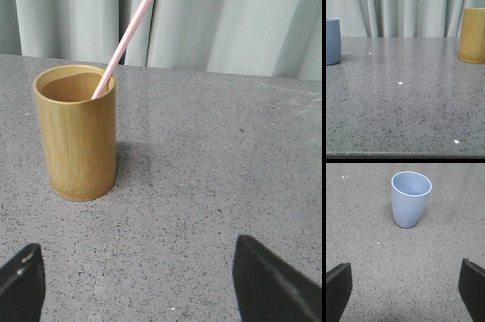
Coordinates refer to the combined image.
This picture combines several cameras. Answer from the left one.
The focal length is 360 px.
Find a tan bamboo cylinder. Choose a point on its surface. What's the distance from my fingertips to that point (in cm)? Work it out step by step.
Where the fingertips would meet: pixel (145, 266), depth ~ 11.7 cm
Tan bamboo cylinder: pixel (78, 132), depth ~ 34.3 cm
Forward = object depth - fingertip depth = 34.3 - 11.7 = 22.6 cm
Right of the fingertips ~ -5.8 cm
Down from the fingertips ~ -6.5 cm
Total distance = sqrt(forward**2 + right**2 + down**2) = sqrt(22.6**2 + (-5.8)**2 + (-6.5)**2) = 24.2 cm
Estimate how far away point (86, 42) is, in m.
0.681
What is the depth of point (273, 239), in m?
0.382
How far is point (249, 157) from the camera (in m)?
0.489
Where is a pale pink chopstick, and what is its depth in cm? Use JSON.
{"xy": [122, 45], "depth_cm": 35.4}
